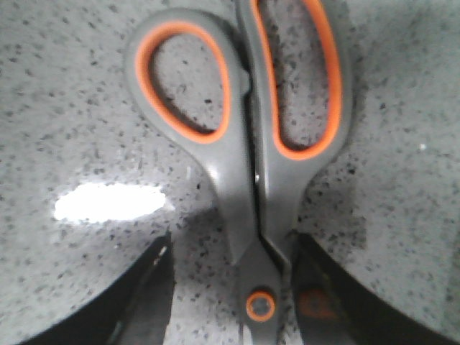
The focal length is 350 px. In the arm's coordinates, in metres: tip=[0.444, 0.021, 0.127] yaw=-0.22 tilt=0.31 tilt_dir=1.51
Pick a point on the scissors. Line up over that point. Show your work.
Scissors: at (248, 165)
Where the gripper would land: (236, 247)
Error right in the image ≈ 0.006 m
Error up in the image ≈ 0.030 m
Image right, in the arm's axes = (cos(yaw), sin(yaw)) = (cos(-0.22), sin(-0.22)) = (0.976, -0.218)
Image up, in the arm's axes = (-sin(yaw), cos(yaw)) = (0.218, 0.976)
Move = error right × image right + error up × image up = 0.006 × (0.976, -0.218) + 0.030 × (0.218, 0.976) = (0.012, 0.028) m
Goal = tip + move = (0.444, 0.021) + (0.012, 0.028) = (0.456, 0.049) m
Length of the move = √(0.012² + 0.028²) = 0.030 m
Lined up already (within 0.02 m)? 0.030 ≥ 0.02, so no
